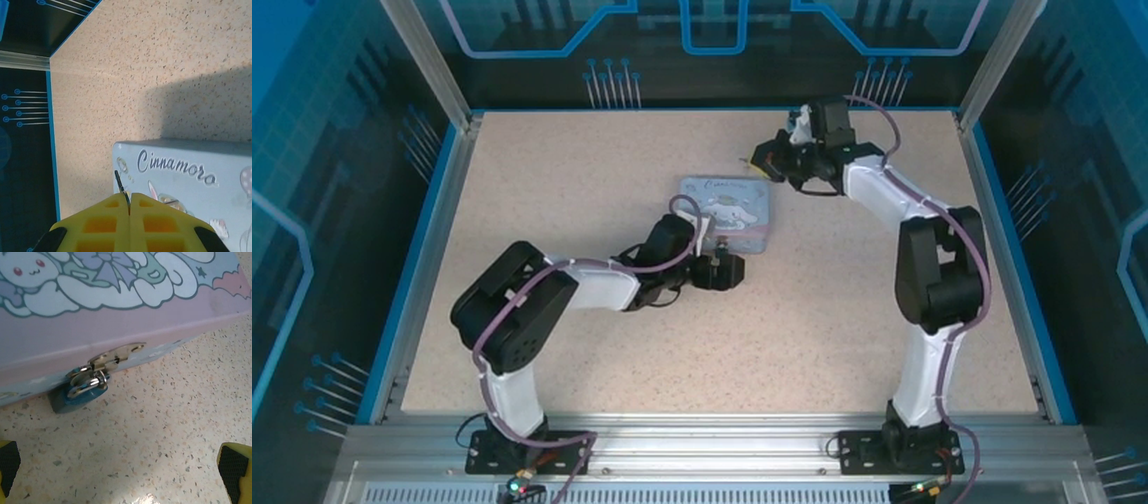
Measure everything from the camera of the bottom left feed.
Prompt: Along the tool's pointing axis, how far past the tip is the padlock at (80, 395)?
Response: 1.3 cm.

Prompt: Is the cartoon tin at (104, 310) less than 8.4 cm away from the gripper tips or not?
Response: Yep.

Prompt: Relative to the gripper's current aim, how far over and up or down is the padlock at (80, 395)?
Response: 1.7 cm to the left / 2.3 cm up.

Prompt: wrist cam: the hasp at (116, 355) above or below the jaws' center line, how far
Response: 4.8 cm up.

